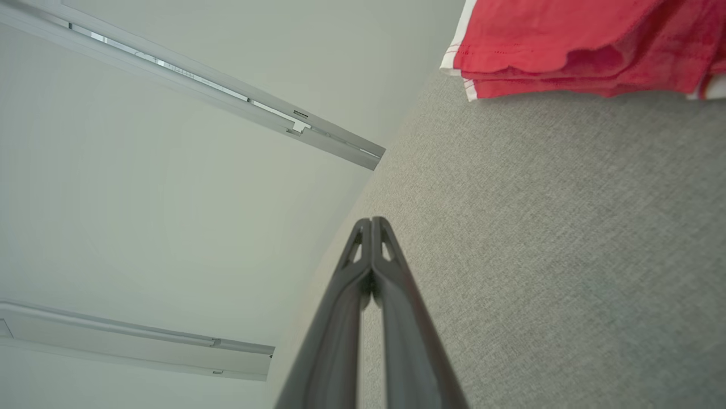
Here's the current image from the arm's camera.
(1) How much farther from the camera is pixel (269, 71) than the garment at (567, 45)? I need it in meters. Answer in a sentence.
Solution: Taking the garment at (567, 45) as the reference, pixel (269, 71) is farther away by 0.469 m.
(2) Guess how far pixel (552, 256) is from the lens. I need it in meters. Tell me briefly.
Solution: The z-distance from the camera to pixel (552, 256) is 0.144 m.
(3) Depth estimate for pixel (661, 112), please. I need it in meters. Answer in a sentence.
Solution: From where the picture was taken, pixel (661, 112) is about 0.119 m away.
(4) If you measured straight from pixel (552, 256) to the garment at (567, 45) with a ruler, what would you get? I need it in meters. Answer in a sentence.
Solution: Pixel (552, 256) and the garment at (567, 45) sit about 0.102 m from each other.
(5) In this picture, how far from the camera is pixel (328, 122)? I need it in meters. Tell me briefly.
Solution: Pixel (328, 122) lies at roughly 0.667 m from the camera.
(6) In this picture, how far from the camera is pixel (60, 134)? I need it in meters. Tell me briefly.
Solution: The camera depth at pixel (60, 134) is 0.603 m.
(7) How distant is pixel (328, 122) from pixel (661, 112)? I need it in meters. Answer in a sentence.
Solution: The actual distance between pixel (661, 112) and pixel (328, 122) is close to 0.607 m.
